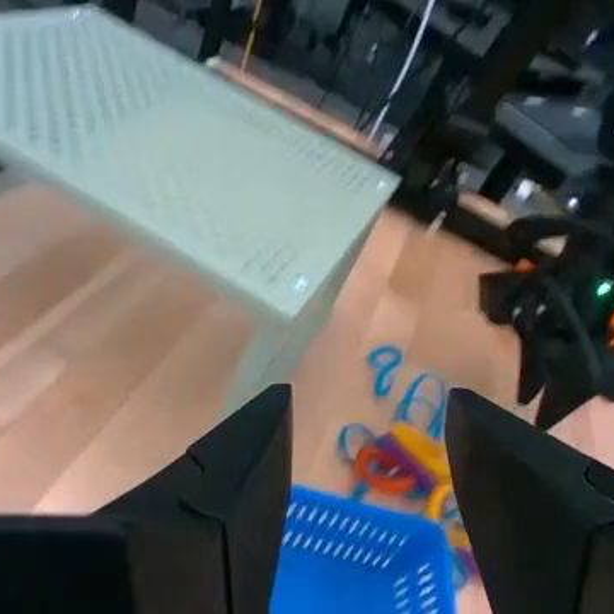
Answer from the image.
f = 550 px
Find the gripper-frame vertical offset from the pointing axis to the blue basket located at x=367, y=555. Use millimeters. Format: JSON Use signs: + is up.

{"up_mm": -222}

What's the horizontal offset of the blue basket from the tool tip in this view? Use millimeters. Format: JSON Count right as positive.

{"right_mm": 26}

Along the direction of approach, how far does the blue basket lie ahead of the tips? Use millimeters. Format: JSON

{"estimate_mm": 195}

